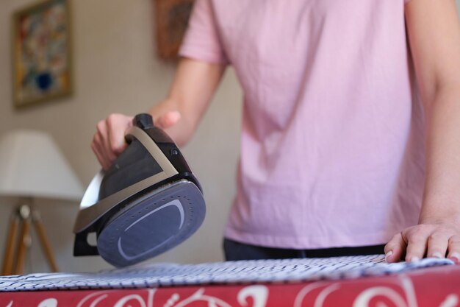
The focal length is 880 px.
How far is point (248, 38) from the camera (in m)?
1.683
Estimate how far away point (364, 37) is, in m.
1.540
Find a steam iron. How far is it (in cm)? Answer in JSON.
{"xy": [139, 201], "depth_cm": 125.9}
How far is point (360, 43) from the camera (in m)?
1.542
